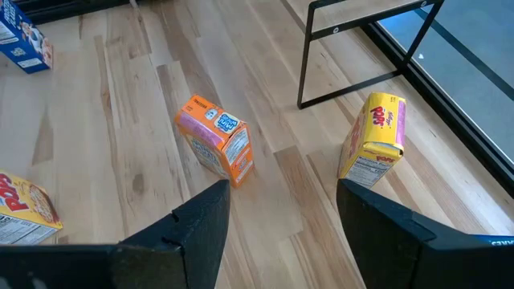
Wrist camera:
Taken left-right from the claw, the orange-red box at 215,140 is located 5.8 centimetres to the left.
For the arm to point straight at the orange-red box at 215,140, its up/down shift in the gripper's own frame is 3.3 centimetres down.
